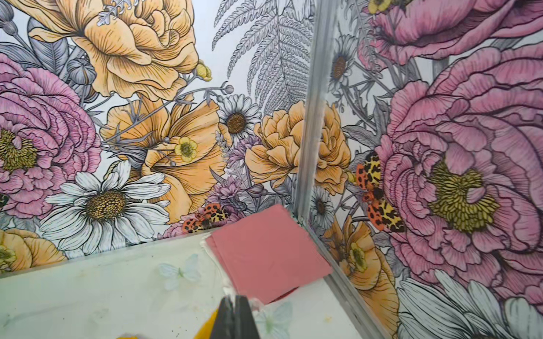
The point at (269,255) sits 602 mm from the camera.
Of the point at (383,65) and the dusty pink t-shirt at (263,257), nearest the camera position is the point at (383,65).
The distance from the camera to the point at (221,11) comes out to 510 mm.
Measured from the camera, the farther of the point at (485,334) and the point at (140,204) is the point at (140,204).
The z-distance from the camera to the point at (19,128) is 444 mm.
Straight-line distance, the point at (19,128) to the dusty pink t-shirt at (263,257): 602 mm.
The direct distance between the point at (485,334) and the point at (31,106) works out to 867 mm.
